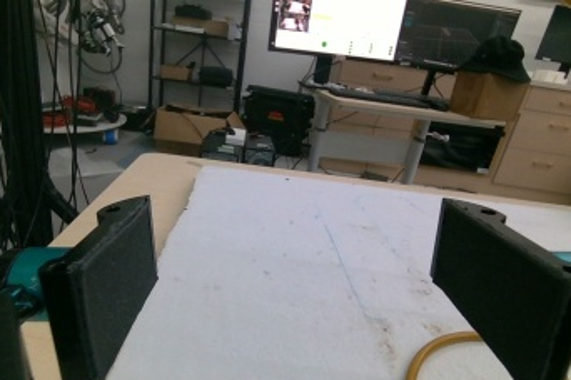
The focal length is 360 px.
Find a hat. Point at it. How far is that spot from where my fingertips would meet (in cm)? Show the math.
Where the fingertips would meet: pixel (289, 224), depth: about 11.4 cm
Hat: pixel (498, 55), depth: about 149.7 cm
Forward = object depth - fingertip depth = 149.7 - 11.4 = 138.3 cm
Right of the fingertips: about 98.7 cm
Down from the fingertips: about -61.0 cm
Straight-line distance = sqrt(forward^2 + right^2 + down^2) = sqrt(138.3^2 + 98.7^2 + (-61.0)^2) = 180.5 cm
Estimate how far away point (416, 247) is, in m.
0.343
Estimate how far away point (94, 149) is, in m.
2.597
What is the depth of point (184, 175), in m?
0.482
